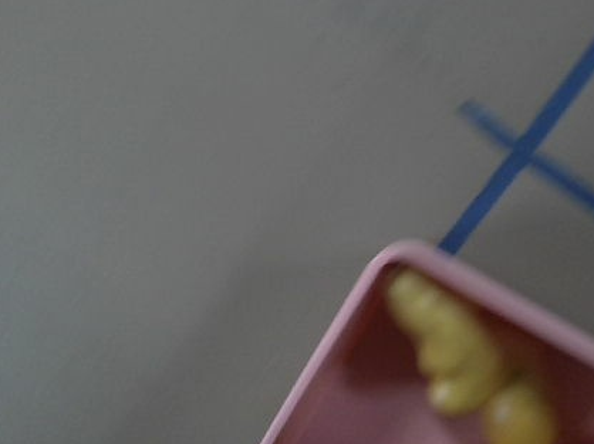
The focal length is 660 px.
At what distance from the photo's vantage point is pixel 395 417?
336mm

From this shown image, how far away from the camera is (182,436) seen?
0.37 metres

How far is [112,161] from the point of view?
0.36 meters

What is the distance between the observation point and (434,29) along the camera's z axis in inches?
12.76

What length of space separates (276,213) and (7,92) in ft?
0.53

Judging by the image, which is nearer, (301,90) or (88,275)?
(301,90)

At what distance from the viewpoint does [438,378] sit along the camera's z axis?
31.7 cm

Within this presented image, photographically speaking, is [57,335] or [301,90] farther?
[57,335]

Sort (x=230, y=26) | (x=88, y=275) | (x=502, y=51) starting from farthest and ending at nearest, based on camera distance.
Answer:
(x=88, y=275) → (x=230, y=26) → (x=502, y=51)

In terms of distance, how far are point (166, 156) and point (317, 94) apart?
0.09m

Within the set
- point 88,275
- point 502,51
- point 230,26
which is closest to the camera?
point 502,51

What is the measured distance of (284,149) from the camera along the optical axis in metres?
0.34

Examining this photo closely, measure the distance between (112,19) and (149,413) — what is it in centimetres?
21.3

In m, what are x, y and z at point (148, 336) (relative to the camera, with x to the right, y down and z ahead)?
(-0.080, 0.062, 0.368)

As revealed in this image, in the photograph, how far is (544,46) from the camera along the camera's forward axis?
0.31 meters

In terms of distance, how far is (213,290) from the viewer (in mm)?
357

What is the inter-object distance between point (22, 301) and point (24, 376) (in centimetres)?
4.3

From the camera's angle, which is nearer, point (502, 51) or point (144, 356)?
point (502, 51)

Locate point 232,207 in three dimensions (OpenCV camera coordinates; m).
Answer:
(-0.034, -0.008, 0.352)

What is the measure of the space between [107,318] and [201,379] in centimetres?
6.2

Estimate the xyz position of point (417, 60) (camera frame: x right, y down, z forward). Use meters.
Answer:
(0.060, -0.081, 0.327)

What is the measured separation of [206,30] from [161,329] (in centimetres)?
16.1

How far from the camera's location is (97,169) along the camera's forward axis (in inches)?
14.44
